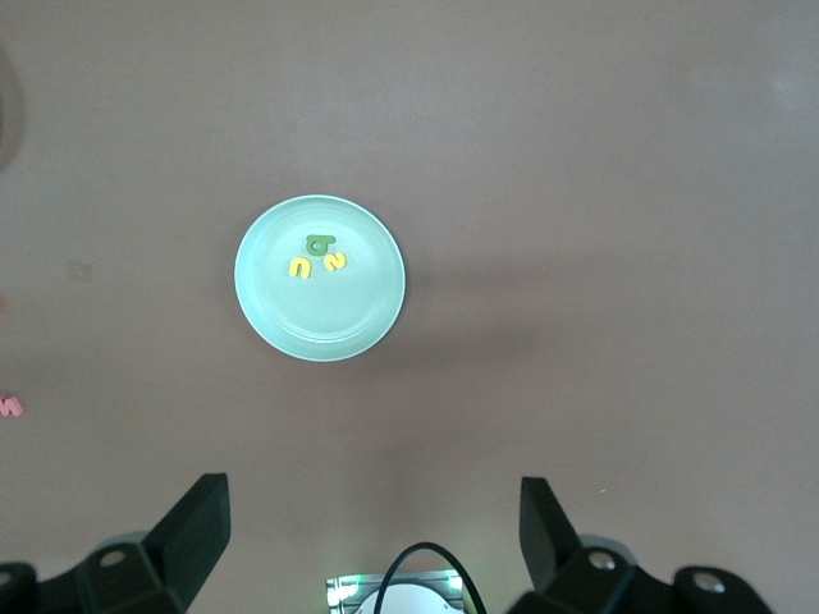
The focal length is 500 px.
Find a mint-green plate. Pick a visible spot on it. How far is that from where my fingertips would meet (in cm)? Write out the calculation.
Where the fingertips would meet: at (380, 489), depth ≈ 16.4 cm
Mint-green plate: at (314, 312), depth ≈ 61.3 cm
Ahead = object depth − fingertip depth = 61.3 − 16.4 = 44.9 cm
Right of the fingertips ≈ -11.1 cm
Down from the fingertips ≈ -5.5 cm
Straight-line distance = √(ahead² + right² + down²) = √(44.9² + (-11.1)² + (-5.5)²) = 46.6 cm
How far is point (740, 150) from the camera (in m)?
0.574
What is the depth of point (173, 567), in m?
0.115
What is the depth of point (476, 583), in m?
0.718
